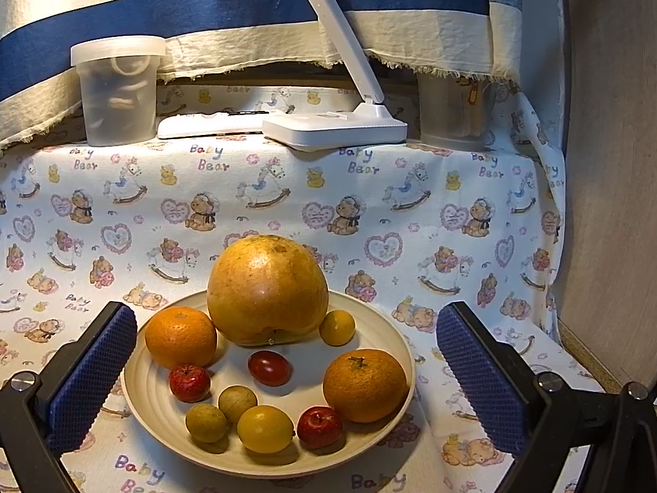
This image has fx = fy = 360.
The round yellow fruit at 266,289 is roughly 0.080 m across.
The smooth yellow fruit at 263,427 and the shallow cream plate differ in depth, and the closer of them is the smooth yellow fruit.
